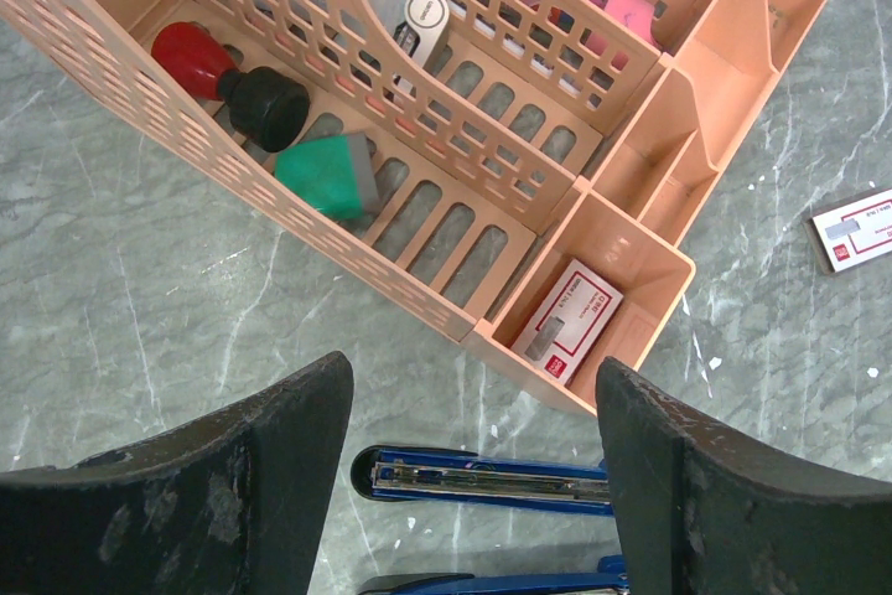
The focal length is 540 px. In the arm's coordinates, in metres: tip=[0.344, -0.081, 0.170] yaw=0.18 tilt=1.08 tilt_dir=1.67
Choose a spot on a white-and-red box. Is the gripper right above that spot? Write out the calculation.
White-and-red box: at (577, 309)
Going straight down, the gripper lands at: (441, 383)
Error right in the image ≈ 0.076 m
Error up in the image ≈ 0.043 m
Image right, in the arm's axes = (cos(yaw), sin(yaw)) = (cos(0.18), sin(0.18)) = (0.984, 0.179)
Image up, in the arm's axes = (-sin(yaw), cos(yaw)) = (-0.179, 0.984)
Move = error right × image right + error up × image up = 0.076 × (0.984, 0.179) + 0.043 × (-0.179, 0.984) = (0.067, 0.056) m
Goal = tip + move = (0.344, -0.081) + (0.067, 0.056) = (0.411, -0.025) m
Distance to move = √(0.067² + 0.056²) = 0.087 m
Lined up (within 0.02 m)? 0.087 ≥ 0.02, so no
